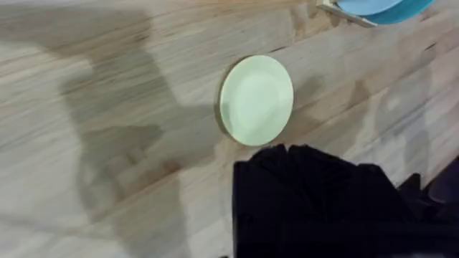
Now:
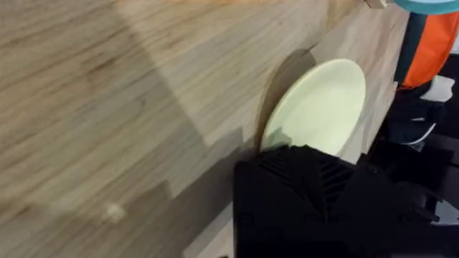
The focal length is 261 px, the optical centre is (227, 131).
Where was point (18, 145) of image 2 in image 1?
[113, 58]
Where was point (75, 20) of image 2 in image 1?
[133, 23]
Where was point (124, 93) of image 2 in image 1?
[148, 50]
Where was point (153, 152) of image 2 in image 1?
[160, 78]
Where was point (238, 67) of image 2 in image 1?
[210, 50]
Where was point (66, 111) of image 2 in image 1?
[127, 51]
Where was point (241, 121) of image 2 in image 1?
[215, 80]
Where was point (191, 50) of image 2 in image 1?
[180, 38]
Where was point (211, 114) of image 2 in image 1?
[192, 70]
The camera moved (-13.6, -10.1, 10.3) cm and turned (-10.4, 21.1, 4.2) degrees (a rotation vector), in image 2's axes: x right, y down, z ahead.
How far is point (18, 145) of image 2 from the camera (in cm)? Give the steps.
In image 1: (113, 58)
Lens distortion: small
Corrected for the turn = (113, 58) rotated by (10.4, -21.1, -4.2) degrees = (-60, -13)
Disparity in y = -13 - 145 = -158 px
Pixels from centre = -13 - 131 = -144 px
Depth = (focal length × move down - pixels from centre × move ahead) / disparity = (261 × (-10.1) - (-144) × 10.3) / (-158) = (-2636.1 - (-1483.2)) / (-158) = -1152.9 / (-158) = 7.3 cm
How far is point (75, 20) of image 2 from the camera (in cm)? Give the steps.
In image 1: (133, 23)
Lens distortion: small
Corrected for the turn = (133, 23) rotated by (10.4, -21.1, -4.2) degrees = (-35, -64)
Disparity in x = -35 - 75 = -110 px
Pixels from centre = -35 - 227 = -262 px
Depth = (focal length × move right - pixels from centre × move ahead) / disparity = (261 × (-13.6) - (-262) × 10.3) / (-110) = (-3549.6 - (-2698.6)) / (-110) = -851 / (-110) = 7.7 cm
